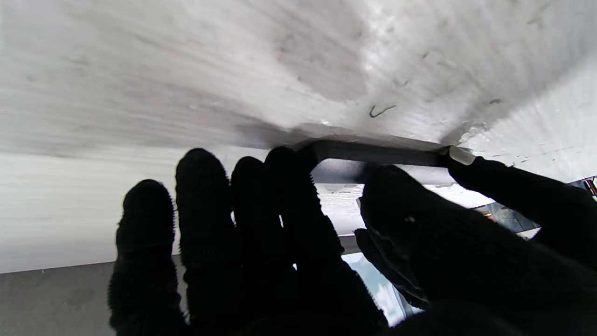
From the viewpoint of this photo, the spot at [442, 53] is 8.0 centimeters away.
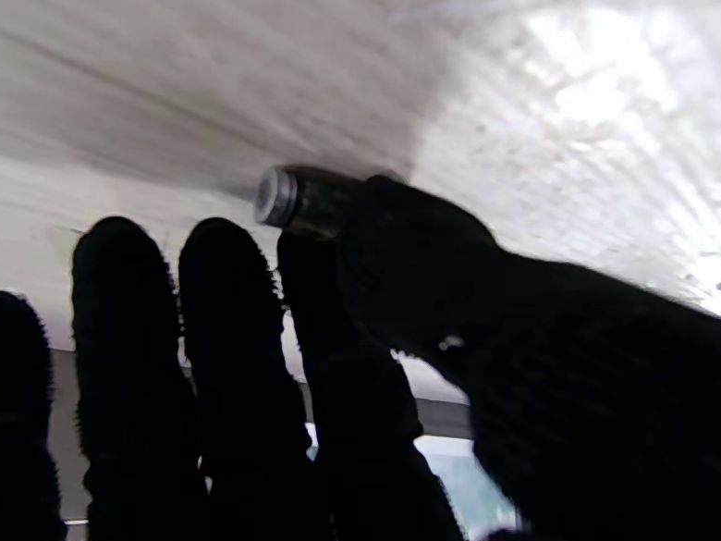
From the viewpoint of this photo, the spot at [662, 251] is 12.3 centimeters away.
